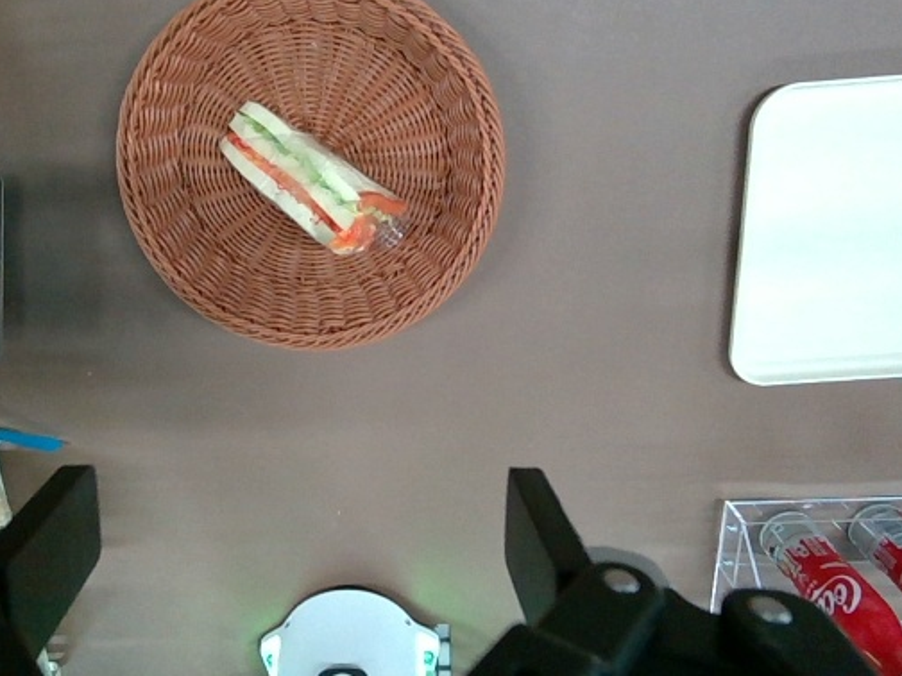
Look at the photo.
**If a lidar swept both from the same distance, which of the round reddish-brown wicker basket @ 212,58 or the sandwich @ 312,181 would it hit with more beams?**
The round reddish-brown wicker basket

**Should a rope on the round reddish-brown wicker basket @ 212,58 be pulled rightwards to centre it in the frame?**
Yes

**To tow the cream tray @ 838,229 toward the nearer side edge of the picture, do you pull it right?**
Yes

